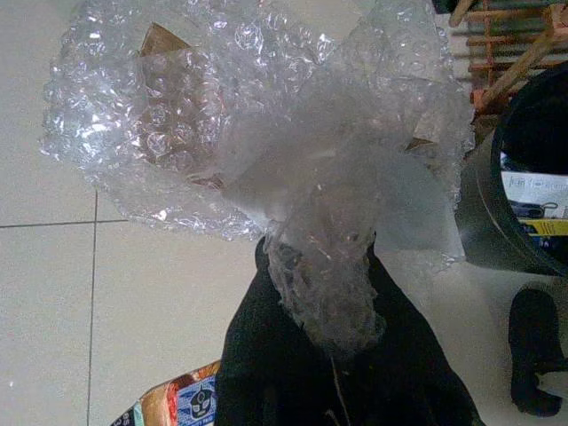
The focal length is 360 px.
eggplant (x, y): can't see any eggplant
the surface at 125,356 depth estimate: 65.3 cm
